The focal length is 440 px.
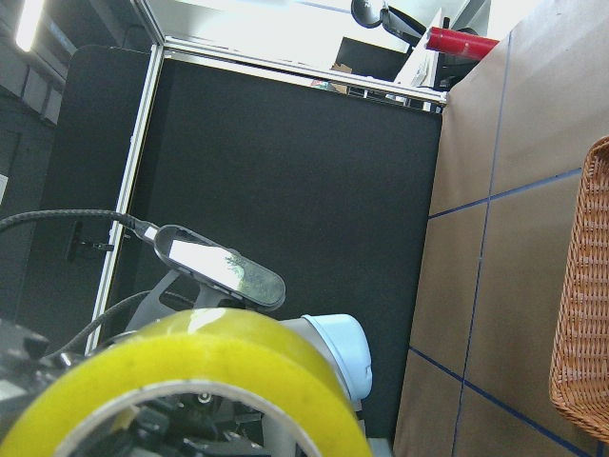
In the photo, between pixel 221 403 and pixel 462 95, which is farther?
pixel 462 95

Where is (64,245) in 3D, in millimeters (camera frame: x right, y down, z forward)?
(-717, 54, 1305)

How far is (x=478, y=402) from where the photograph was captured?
86.4 cm

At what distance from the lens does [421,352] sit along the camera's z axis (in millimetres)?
1227

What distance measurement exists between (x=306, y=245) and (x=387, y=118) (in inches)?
18.96

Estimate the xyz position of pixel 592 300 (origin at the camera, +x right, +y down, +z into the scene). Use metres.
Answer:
(0.357, 0.091, 0.547)

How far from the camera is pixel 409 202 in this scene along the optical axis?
4.552ft

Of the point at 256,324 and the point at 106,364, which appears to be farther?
the point at 256,324

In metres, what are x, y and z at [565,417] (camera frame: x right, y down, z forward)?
(0.307, 0.225, 0.518)

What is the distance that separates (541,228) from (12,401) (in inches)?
31.08

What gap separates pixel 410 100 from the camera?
4.684 feet

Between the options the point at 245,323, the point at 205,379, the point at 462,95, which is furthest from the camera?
the point at 462,95

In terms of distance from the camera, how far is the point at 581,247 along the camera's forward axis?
1.824 ft

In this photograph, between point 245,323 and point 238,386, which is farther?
point 245,323

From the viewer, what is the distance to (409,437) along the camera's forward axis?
1191 millimetres

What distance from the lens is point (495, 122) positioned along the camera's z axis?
39.94 inches

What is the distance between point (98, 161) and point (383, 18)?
1901 mm

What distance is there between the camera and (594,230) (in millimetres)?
554

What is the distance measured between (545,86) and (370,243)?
67.8 cm

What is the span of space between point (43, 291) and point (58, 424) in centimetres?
135.1

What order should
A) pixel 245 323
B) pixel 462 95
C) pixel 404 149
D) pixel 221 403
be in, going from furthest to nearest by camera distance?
1. pixel 404 149
2. pixel 462 95
3. pixel 221 403
4. pixel 245 323

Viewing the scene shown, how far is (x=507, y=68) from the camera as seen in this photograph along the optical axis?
1.003 metres

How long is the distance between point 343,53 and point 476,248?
1.444m
